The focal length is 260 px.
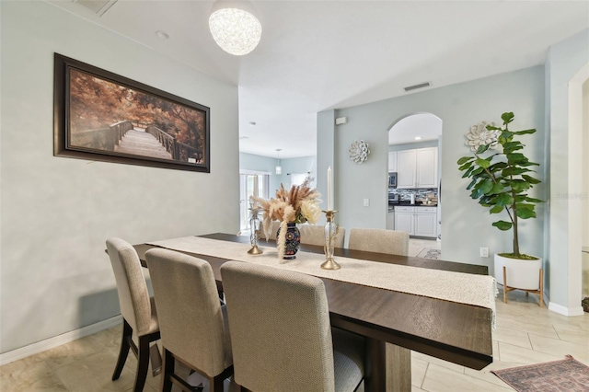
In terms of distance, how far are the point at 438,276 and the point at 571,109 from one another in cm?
248

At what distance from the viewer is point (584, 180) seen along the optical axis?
2.71 metres

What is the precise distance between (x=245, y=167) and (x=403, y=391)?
24.5ft

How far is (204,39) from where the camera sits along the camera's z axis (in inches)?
93.6

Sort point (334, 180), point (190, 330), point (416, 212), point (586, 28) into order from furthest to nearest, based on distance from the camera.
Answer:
point (416, 212)
point (334, 180)
point (586, 28)
point (190, 330)

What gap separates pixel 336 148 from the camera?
4.16 metres

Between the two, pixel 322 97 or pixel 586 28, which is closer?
pixel 586 28

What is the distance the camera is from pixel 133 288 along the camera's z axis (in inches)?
50.2

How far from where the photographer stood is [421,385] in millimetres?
1564

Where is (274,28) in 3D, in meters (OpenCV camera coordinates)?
(-0.17, -1.41, 2.19)

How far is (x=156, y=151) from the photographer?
2588 mm

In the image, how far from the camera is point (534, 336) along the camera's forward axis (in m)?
2.05

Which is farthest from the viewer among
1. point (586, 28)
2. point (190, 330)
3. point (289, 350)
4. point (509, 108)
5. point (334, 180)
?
point (334, 180)

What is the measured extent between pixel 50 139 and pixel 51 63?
1.89 feet

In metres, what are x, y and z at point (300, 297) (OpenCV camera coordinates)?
(0.02, 0.30, 0.76)

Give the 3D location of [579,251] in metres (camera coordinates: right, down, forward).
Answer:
(2.59, 0.51, 2.36)

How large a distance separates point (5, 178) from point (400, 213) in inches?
272

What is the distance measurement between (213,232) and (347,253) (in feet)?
6.42

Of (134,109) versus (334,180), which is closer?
(134,109)

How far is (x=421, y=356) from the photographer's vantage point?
1.85m

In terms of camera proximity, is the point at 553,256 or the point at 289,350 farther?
the point at 553,256

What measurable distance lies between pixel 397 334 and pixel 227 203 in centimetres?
282

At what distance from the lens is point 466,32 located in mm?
2246
